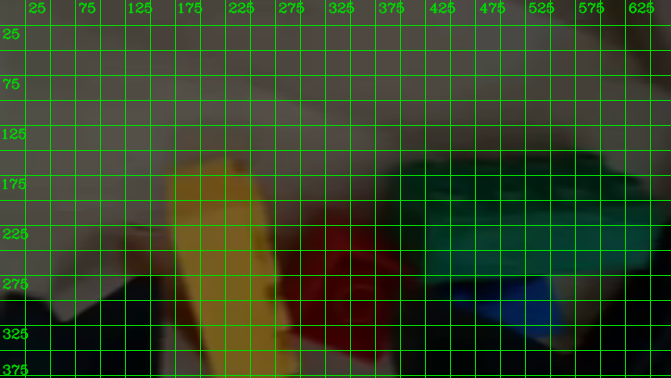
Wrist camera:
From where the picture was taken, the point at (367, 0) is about 6.7 in away.
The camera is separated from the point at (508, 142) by 7.8 in.
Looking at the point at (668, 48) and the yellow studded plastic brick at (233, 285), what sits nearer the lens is the yellow studded plastic brick at (233, 285).
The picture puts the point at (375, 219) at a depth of 7.8 in.
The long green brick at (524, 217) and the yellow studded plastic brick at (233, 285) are 3.0 in apart.
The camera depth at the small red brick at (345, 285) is 7.2 in.
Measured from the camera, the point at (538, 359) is 3.2 in away.
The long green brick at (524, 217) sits 6.8 in from the camera.
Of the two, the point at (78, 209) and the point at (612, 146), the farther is the point at (612, 146).
